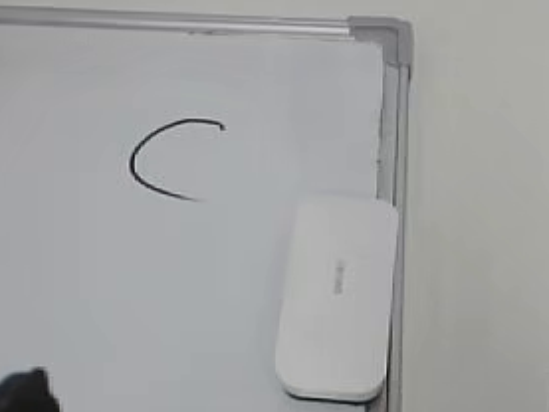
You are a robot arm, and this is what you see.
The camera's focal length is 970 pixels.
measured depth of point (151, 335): 568 millimeters.
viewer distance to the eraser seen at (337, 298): 549 millimeters.
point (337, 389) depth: 517 millimeters.
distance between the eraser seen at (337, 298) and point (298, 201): 94 millimeters.
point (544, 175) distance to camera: 632 millimeters.
